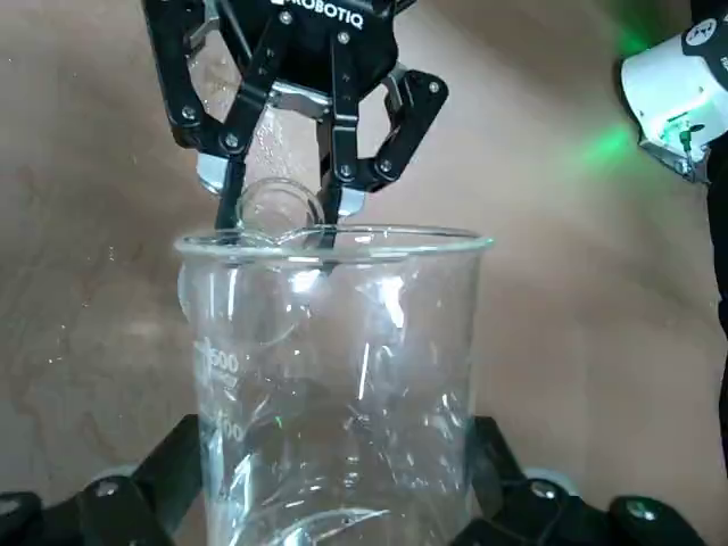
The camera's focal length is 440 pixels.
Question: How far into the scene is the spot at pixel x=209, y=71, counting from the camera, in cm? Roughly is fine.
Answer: 38 centimetres

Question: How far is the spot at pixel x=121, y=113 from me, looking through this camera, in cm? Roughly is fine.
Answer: 34 centimetres

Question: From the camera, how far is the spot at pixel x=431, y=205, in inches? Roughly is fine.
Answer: 18 inches

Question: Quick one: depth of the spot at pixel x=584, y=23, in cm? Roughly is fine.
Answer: 71 centimetres

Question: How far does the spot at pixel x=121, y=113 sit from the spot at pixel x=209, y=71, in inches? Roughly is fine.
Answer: 3 inches

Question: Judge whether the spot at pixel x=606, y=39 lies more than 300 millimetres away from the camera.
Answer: yes

